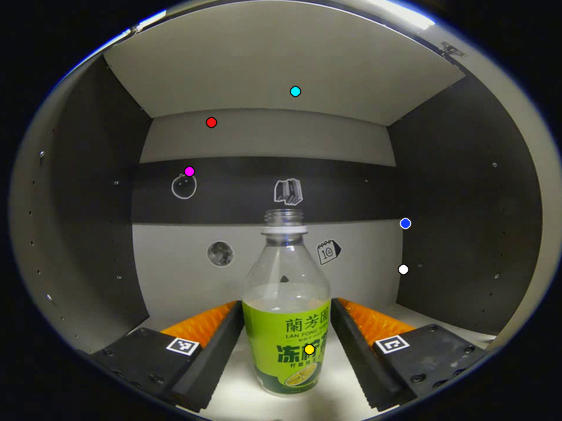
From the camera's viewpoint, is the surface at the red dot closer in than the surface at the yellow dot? no
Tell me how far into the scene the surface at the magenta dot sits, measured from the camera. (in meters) around 0.269 meters
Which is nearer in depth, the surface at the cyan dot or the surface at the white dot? the surface at the cyan dot
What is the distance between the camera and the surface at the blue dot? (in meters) around 0.306 meters
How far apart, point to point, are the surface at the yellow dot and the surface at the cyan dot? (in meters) around 0.367 meters
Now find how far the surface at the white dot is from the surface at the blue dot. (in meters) around 0.108 meters
